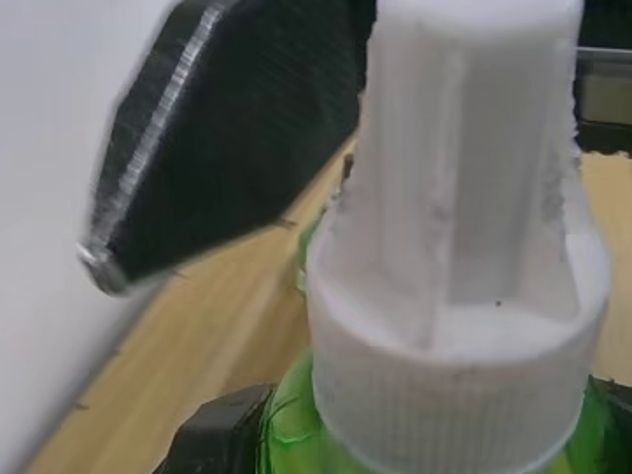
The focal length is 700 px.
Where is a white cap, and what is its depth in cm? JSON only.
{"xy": [461, 268], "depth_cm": 5.4}
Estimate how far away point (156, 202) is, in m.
0.065
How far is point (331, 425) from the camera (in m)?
0.066
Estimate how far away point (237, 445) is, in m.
0.072
